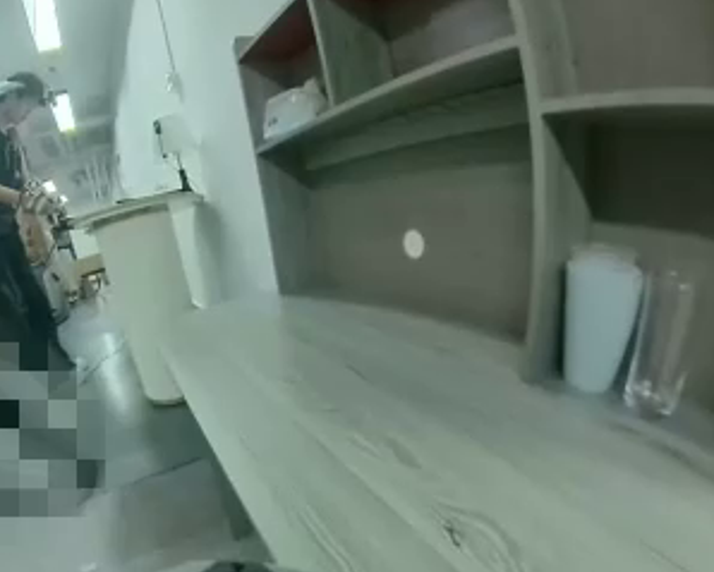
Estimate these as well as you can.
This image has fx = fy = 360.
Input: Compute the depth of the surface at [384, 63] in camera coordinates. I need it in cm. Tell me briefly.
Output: Close to 61 centimeters.
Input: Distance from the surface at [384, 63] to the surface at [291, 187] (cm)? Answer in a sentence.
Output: I get 36 centimeters.
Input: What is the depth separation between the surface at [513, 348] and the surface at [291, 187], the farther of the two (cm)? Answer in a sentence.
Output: The gap is 37 centimeters.
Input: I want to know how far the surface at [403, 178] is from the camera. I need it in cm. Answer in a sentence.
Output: It's roughly 67 centimeters from the lens.
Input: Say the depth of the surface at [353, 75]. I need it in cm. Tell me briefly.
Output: Estimated at 58 centimeters.
